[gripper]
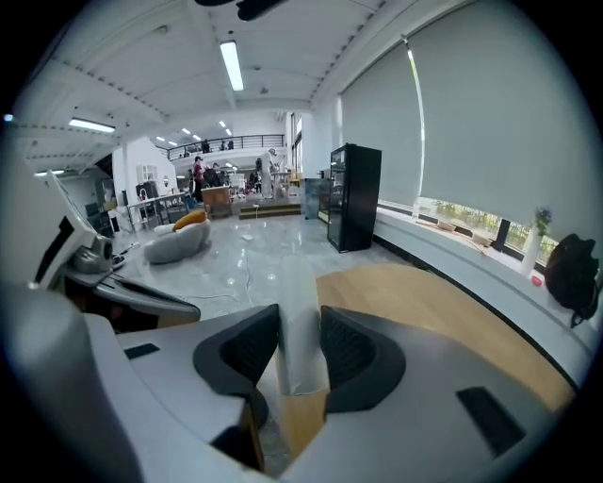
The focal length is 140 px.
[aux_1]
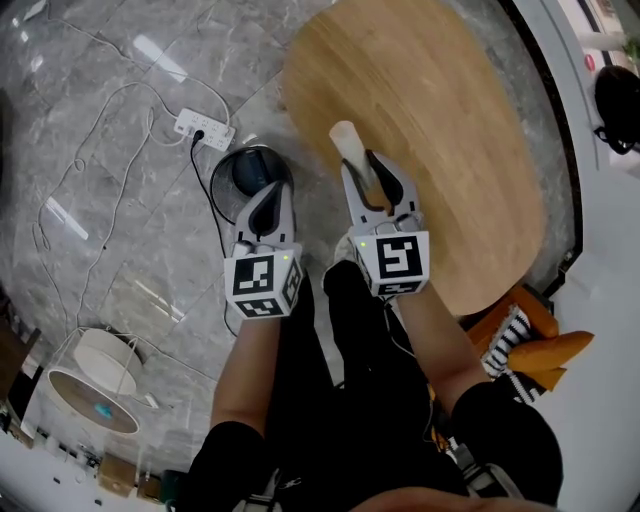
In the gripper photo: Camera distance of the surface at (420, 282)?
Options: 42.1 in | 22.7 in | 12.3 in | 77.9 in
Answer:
12.3 in
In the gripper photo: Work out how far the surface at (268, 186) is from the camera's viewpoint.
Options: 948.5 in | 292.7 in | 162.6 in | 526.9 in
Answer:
162.6 in
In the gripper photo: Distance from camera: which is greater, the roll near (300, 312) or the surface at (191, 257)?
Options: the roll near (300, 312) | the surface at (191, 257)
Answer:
the surface at (191, 257)
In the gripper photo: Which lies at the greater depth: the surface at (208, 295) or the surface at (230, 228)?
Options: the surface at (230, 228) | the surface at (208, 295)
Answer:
the surface at (230, 228)
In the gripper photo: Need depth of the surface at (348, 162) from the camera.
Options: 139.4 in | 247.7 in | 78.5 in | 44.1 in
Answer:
44.1 in
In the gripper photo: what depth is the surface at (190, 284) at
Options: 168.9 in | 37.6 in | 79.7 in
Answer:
37.6 in
